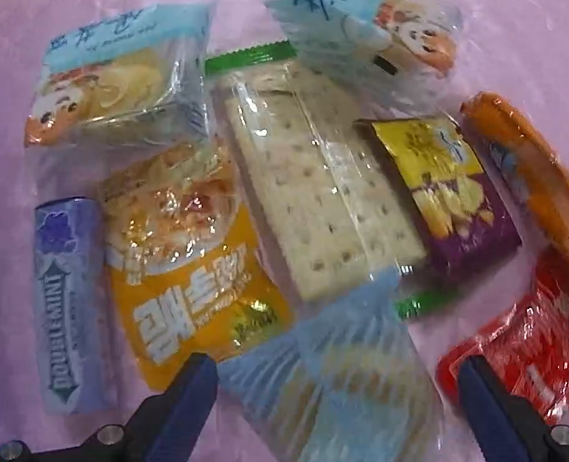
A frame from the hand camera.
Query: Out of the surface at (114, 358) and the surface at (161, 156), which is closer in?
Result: The surface at (114, 358)
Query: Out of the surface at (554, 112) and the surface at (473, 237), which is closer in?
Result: The surface at (473, 237)
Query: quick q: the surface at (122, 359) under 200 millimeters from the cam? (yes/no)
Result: Yes
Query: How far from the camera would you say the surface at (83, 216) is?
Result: 136 millimeters
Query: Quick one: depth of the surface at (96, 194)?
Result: 149 millimeters
